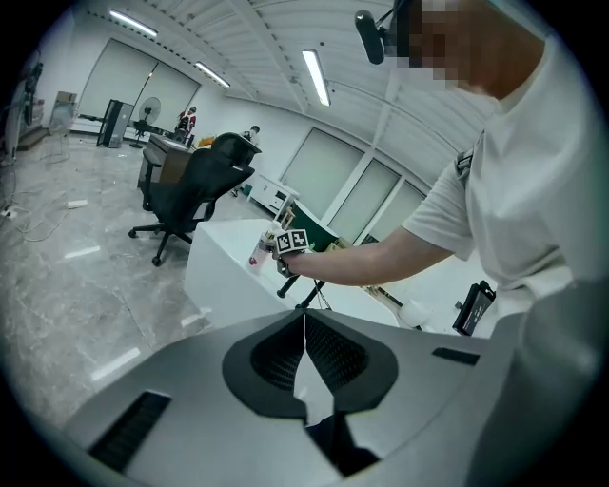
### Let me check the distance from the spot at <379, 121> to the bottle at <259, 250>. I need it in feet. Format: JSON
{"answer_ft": 9.2}

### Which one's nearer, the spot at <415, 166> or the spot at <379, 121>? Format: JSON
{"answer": "spot at <379, 121>"}

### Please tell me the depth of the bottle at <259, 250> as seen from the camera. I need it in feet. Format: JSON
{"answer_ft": 1.9}

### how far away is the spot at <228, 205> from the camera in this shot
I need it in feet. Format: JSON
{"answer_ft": 8.3}

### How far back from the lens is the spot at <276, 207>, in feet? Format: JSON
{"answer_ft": 10.7}

